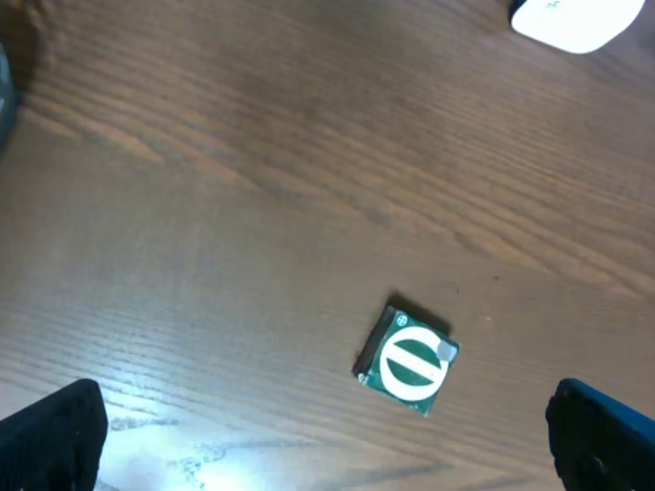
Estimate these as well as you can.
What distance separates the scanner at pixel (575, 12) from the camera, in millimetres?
376 mm
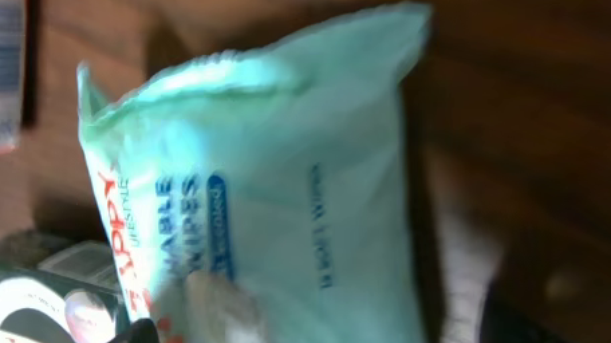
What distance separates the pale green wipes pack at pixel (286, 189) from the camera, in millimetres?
75 mm
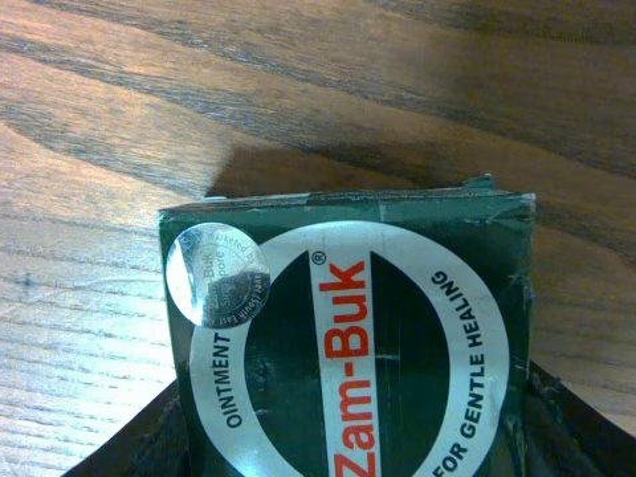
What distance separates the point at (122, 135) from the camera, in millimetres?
95 mm
